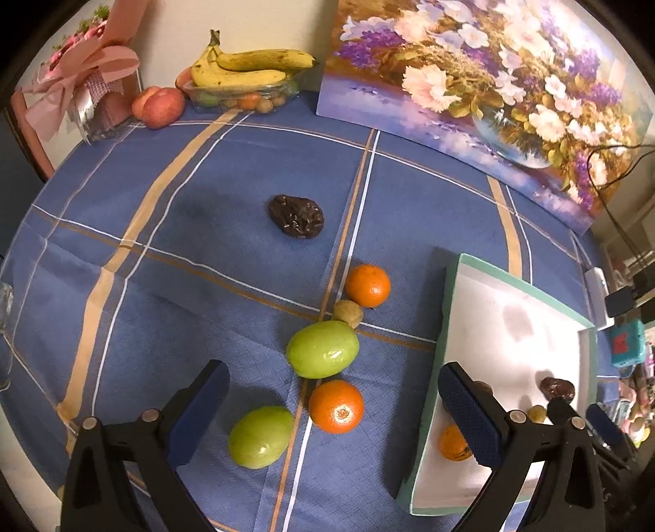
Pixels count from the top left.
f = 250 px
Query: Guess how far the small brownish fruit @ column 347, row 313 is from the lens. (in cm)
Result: 18.3cm
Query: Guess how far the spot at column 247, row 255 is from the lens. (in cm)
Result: 21.2cm
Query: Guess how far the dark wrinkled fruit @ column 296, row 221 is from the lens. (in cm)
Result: 20.6cm
